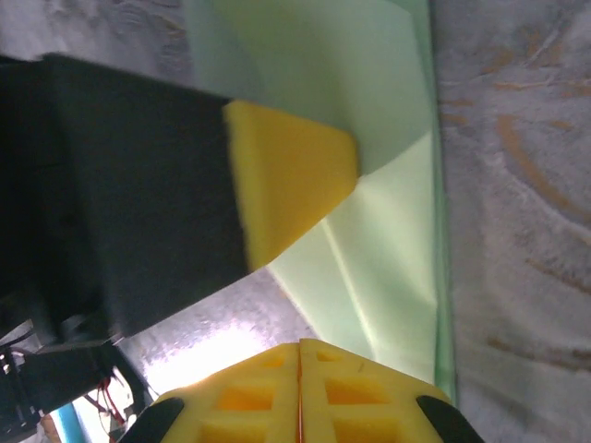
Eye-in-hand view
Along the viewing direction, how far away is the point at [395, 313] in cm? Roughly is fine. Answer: 10
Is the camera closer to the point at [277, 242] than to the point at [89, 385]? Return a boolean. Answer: true
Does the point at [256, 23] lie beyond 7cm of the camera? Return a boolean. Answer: true
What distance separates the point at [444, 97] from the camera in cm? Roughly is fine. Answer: 8
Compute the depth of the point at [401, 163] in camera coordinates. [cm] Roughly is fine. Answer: 9
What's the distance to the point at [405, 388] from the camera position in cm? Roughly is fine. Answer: 7
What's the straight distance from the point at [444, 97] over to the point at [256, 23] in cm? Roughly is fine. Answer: 7
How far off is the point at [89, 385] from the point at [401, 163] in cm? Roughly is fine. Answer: 39
